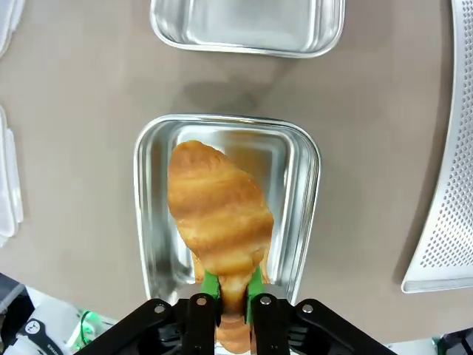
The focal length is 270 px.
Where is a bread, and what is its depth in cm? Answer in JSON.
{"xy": [219, 210], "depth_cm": 11.5}
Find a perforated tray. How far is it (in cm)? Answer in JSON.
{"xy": [440, 265], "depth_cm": 24.6}
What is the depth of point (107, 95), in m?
0.220
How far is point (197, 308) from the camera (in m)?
0.094
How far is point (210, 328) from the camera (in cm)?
8.5
